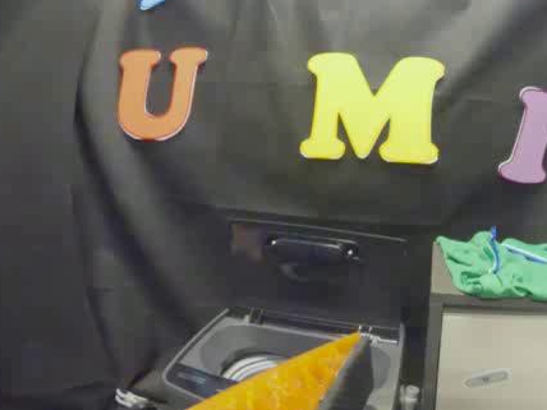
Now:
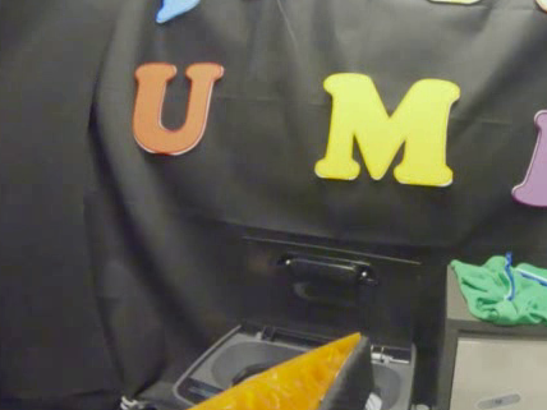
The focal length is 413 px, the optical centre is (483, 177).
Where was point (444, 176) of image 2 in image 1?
[429, 154]
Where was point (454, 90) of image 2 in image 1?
[438, 67]
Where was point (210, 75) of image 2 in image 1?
[194, 60]
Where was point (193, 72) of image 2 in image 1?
[177, 57]
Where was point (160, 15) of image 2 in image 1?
[144, 2]
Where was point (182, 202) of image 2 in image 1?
[168, 187]
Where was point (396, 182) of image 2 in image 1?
[382, 160]
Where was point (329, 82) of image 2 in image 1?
[313, 63]
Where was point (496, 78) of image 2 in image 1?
[481, 56]
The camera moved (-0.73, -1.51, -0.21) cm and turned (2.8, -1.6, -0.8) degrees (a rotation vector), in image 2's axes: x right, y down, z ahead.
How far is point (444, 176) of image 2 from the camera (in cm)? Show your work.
In image 1: (429, 154)
Lens distortion: small
Corrected for the turn = (429, 154) rotated by (-2.8, 1.6, 0.8) degrees = (441, 174)
Disparity in x = 441 - 444 = -3 px, too small to triangulate
Estimated depth ~ 107.3 cm
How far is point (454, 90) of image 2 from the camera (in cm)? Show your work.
In image 1: (438, 67)
Lens distortion: too large to triangulate
Estimated depth ~ 107.1 cm
